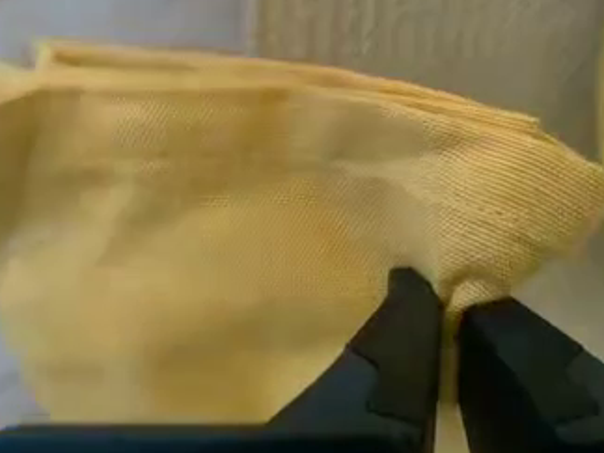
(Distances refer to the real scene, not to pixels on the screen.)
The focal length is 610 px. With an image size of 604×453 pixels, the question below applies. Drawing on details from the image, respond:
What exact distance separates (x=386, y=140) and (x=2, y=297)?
0.313 ft

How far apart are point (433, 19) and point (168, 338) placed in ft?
0.31

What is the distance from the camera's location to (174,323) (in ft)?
0.44

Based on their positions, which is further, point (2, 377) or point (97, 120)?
point (2, 377)

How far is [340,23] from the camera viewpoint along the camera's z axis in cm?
13.9

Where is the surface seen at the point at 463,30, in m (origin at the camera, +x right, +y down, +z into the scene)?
(0.039, -0.048, 0.141)

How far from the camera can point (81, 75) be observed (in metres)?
0.12

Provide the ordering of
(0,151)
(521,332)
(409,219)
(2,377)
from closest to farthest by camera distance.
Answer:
(521,332), (409,219), (0,151), (2,377)

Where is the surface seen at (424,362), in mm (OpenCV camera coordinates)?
(14, 16, 70)

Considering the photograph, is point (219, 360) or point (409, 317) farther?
point (219, 360)

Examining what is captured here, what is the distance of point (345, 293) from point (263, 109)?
0.04 metres

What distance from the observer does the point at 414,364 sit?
69 mm

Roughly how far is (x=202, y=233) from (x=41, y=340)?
0.05 m

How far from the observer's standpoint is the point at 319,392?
2.50 inches

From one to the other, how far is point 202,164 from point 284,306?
0.03 meters

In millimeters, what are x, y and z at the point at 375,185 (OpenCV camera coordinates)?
(14, -7, 108)

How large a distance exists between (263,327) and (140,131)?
1.83 inches

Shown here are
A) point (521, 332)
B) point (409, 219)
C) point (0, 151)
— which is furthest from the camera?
point (0, 151)

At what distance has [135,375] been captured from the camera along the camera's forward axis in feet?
0.46

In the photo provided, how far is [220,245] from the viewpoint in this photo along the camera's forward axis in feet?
0.42

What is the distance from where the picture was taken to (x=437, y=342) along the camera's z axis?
0.08m

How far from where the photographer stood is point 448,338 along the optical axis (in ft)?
0.29

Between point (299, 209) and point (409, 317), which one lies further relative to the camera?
point (299, 209)
